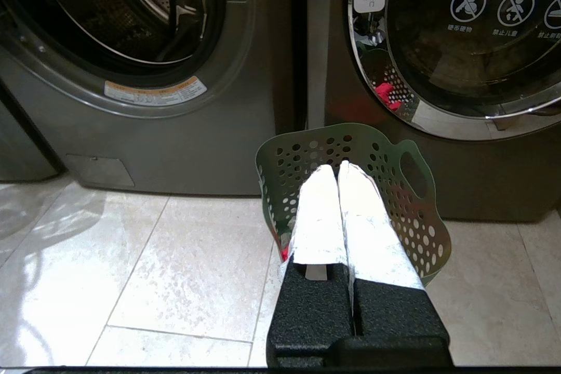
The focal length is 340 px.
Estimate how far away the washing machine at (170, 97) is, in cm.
77.0
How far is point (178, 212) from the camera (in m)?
0.936
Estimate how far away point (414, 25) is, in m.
0.564
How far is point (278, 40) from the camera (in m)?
0.647
